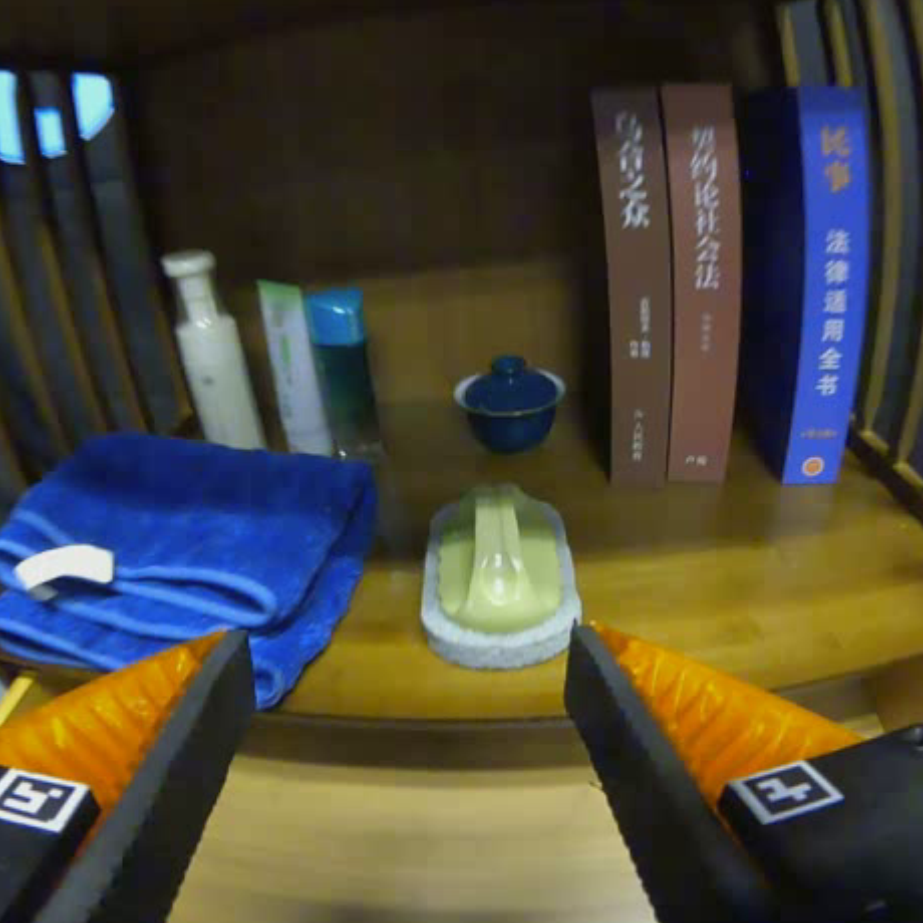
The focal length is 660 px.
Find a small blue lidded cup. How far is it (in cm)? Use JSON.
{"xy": [510, 404], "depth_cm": 41.9}
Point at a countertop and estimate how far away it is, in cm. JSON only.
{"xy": [715, 602], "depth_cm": 27.6}
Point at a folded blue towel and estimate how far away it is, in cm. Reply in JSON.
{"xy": [183, 550], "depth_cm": 28.1}
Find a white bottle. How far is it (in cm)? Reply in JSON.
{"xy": [211, 348], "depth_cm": 43.1}
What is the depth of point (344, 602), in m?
0.309
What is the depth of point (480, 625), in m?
0.258
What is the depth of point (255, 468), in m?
0.345
